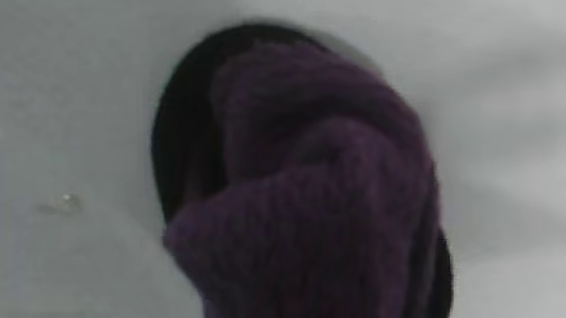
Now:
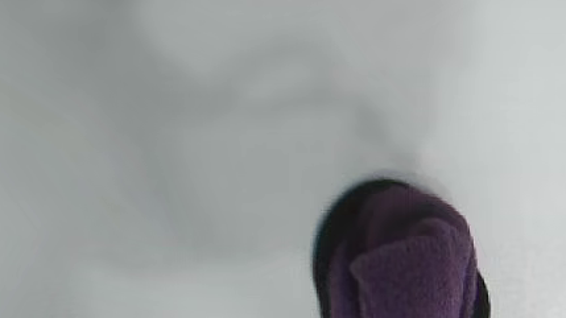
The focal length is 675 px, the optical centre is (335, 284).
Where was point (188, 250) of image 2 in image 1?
out of view
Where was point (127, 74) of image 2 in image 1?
out of view
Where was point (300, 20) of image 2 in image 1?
out of view
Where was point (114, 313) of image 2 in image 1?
out of view
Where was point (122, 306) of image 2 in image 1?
out of view
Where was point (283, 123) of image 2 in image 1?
out of view
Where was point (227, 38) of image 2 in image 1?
out of view
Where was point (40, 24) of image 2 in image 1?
out of view
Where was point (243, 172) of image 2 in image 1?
out of view
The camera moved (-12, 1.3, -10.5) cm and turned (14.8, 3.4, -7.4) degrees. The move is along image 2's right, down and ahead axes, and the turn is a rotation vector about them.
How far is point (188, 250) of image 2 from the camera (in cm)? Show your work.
In image 1: out of view, so can't triangulate
Depth ≈ 24.9 cm
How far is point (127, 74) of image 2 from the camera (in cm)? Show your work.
In image 1: out of view, so can't triangulate
Depth ≈ 23.7 cm
